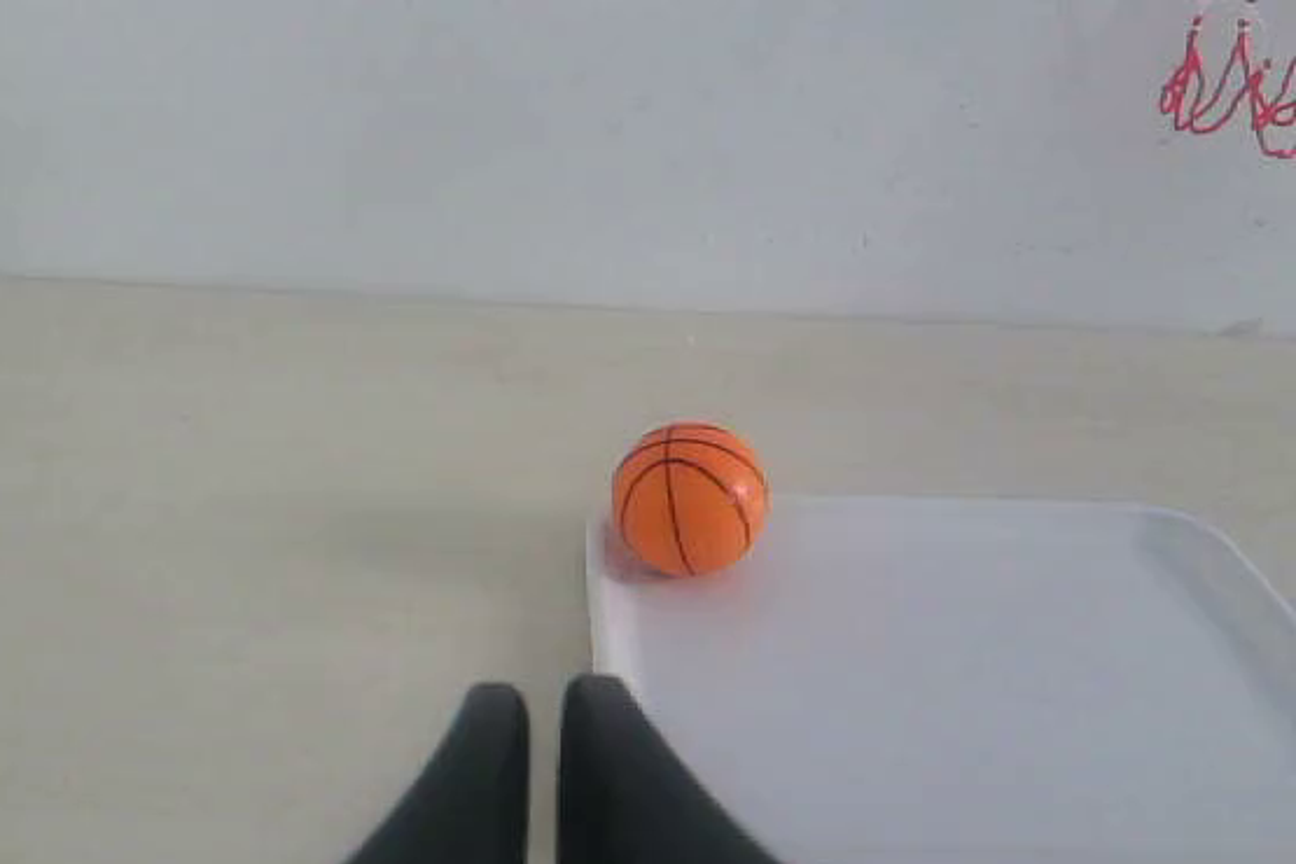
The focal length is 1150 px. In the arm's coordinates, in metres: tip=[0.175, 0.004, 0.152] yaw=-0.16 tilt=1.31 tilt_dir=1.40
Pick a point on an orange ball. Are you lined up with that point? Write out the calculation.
Orange ball: pixel (690, 496)
Where the gripper would land if it went straight down: below the image
Error right in the image ≈ 0.056 m
Error up in the image ≈ 0.265 m
Image right, in the arm's axes = (cos(yaw), sin(yaw)) = (cos(-0.16), sin(-0.16)) = (0.987, -0.159)
Image up, in the arm's axes = (-sin(yaw), cos(yaw)) = (0.159, 0.987)
Move = error right * image right + error up * image up = 0.056 * (0.987, -0.159) + 0.265 * (0.159, 0.987) = (0.097, 0.253) m
Goal = tip + move = (0.175, 0.004) + (0.097, 0.253) = (0.272, 0.257) m
Length of the move = sqrt(0.097^2 + 0.253^2) = 0.271 m
Lined up (within 0.02 m)? 0.271 >= 0.02, so no
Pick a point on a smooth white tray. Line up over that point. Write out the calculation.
Smooth white tray: pixel (1016, 748)
Where the gripper would land if it went straight down: below the image
Error right in the image ≈ 0.161 m
Error up in the image ≈ 0.186 m
Image right, in the arm's axes = (cos(yaw), sin(yaw)) = (cos(-0.16), sin(-0.16)) = (0.987, -0.159)
Image up, in the arm's axes = (-sin(yaw), cos(yaw)) = (0.159, 0.987)
Move = error right * image right + error up * image up = 0.161 * (0.987, -0.159) + 0.186 * (0.159, 0.987) = (0.188, 0.158) m
Goal = tip + move = (0.175, 0.004) + (0.188, 0.158) = (0.363, 0.162) m
Length of the move = sqrt(0.188^2 + 0.158^2) = 0.246 m
Lined up to begin with (within 0.02 m)? 0.246 >= 0.02, so no
